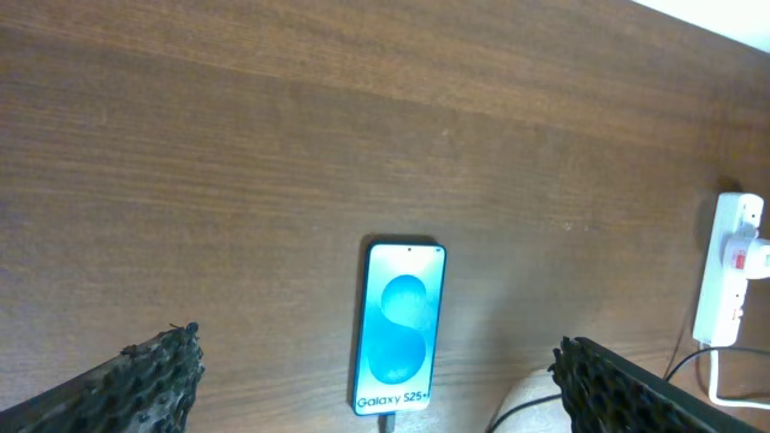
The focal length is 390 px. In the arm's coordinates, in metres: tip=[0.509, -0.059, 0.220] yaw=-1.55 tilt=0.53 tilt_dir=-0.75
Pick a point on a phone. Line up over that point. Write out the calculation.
Phone: at (404, 266)
Spot straight below the gripper: (272, 235)
Error right in the image ≈ 0.110 m
Error up in the image ≈ -0.029 m
Image right, in the arm's axes = (cos(yaw), sin(yaw)) = (cos(-1.55), sin(-1.55)) = (0.021, -1.000)
Image up, in the arm's axes = (-sin(yaw), cos(yaw)) = (1.000, 0.021)
Move = error right * image right + error up * image up = 0.110 * (0.021, -1.000) + (-0.029) * (1.000, 0.021) = (-0.027, -0.111) m
New position = tip + move = (0.509, -0.059) + (-0.027, -0.111) = (0.482, -0.170) m
Length of the move = sqrt((-0.027)^2 + (-0.111)^2) = 0.114 m
Lined up already (within 0.02 m)? 0.114 >= 0.02, so no
